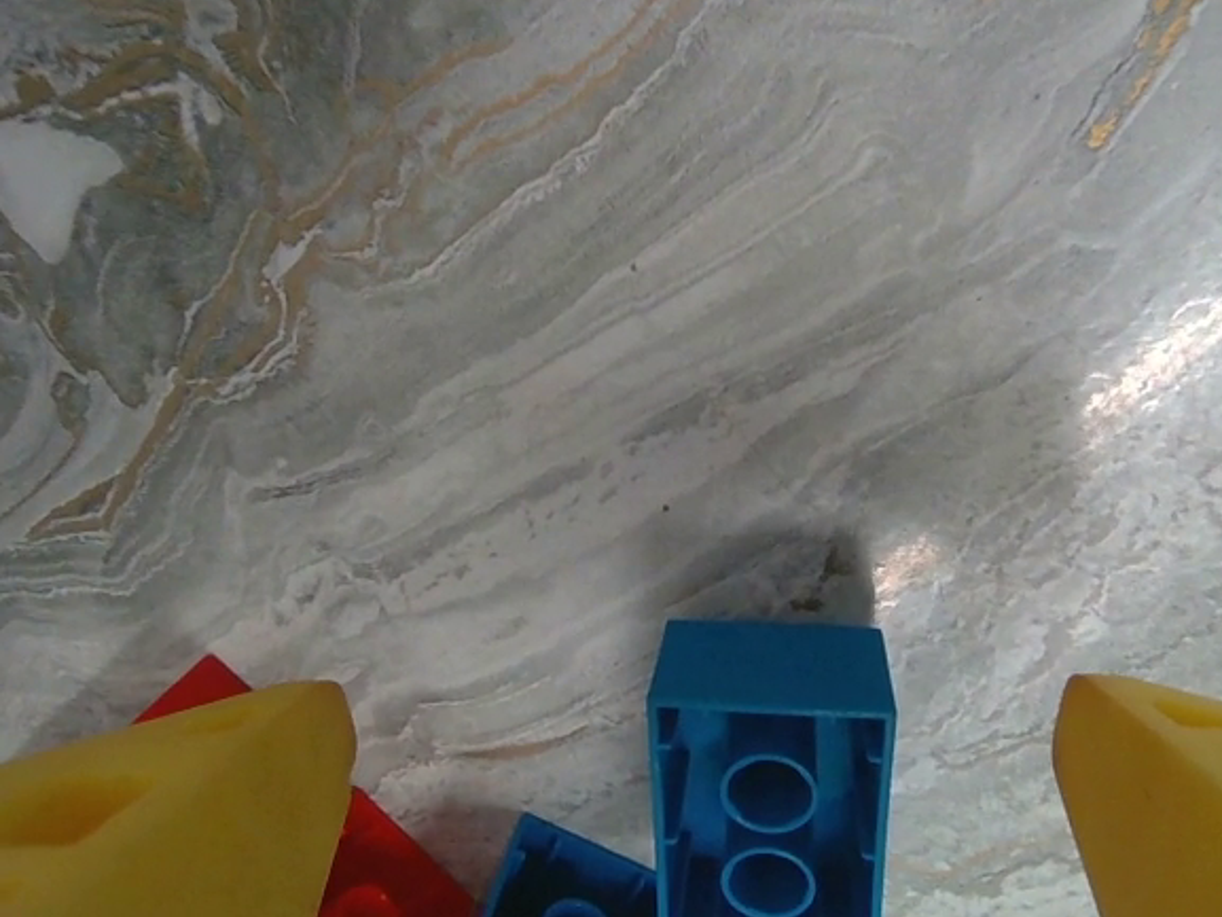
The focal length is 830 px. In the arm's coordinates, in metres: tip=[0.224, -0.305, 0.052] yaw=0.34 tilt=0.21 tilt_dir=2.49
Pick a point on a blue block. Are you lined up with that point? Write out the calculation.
Blue block: at (769, 714)
Going straight down, the gripper lands at: (716, 636)
Gap right in the image ≈ 0.007 m
Gap up in the image ≈ -0.009 m
Image right, in the arm's axes = (cos(yaw), sin(yaw)) = (cos(0.34), sin(0.34)) = (0.943, 0.333)
Image up, in the arm's axes = (-sin(yaw), cos(yaw)) = (-0.333, 0.943)
Move = gap right * image right + gap up * image up = 0.007 * (0.943, 0.333) + (-0.009) * (-0.333, 0.943) = (0.010, -0.006) m
New position = tip + move = (0.224, -0.305) + (0.010, -0.006) = (0.234, -0.311) m
Distance to move = sqrt(0.010^2 + (-0.006)^2) = 0.012 m
Lined up (within 0.02 m)? 0.012 < 0.02, so yes
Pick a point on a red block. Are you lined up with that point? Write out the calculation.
Red block: at (384, 877)
Going straight down, the gripper lands at: (716, 636)
Gap right in the image ≈ -0.058 m
Gap up in the image ≈ -0.057 m
Image right, in the arm's axes = (cos(yaw), sin(yaw)) = (cos(0.34), sin(0.34)) = (0.943, 0.333)
Image up, in the arm's axes = (-sin(yaw), cos(yaw)) = (-0.333, 0.943)
Move = gap right * image right + gap up * image up = -0.058 * (0.943, 0.333) + (-0.057) * (-0.333, 0.943) = (-0.036, -0.073) m
New position = tip + move = (0.224, -0.305) + (-0.036, -0.073) = (0.188, -0.378) m
Distance to move = sqrt((-0.036)^2 + (-0.073)^2) = 0.081 m
Lined up (within 0.02 m)? 0.081 >= 0.02, so no
